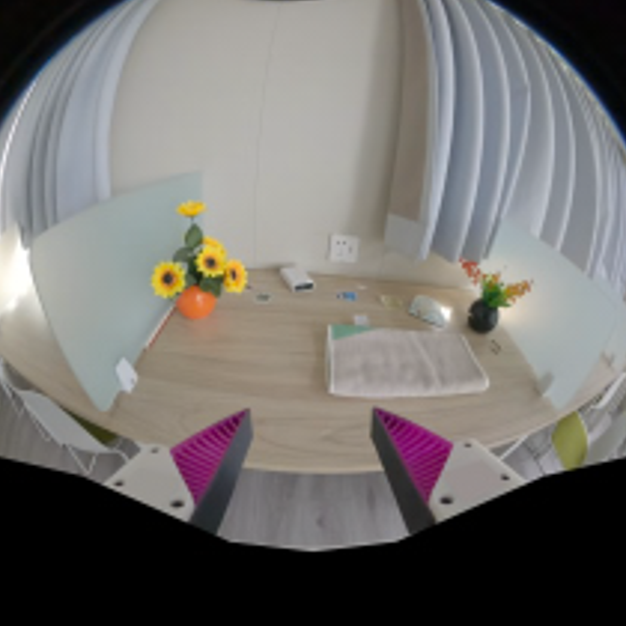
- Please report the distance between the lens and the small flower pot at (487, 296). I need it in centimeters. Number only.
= 63.4
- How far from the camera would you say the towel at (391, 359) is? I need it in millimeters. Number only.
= 527
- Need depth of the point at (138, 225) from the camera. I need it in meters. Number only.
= 0.393
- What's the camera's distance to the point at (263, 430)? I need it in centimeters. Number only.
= 37.9
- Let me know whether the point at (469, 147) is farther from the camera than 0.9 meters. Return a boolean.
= False
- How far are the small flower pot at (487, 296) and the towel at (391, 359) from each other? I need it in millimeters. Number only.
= 385
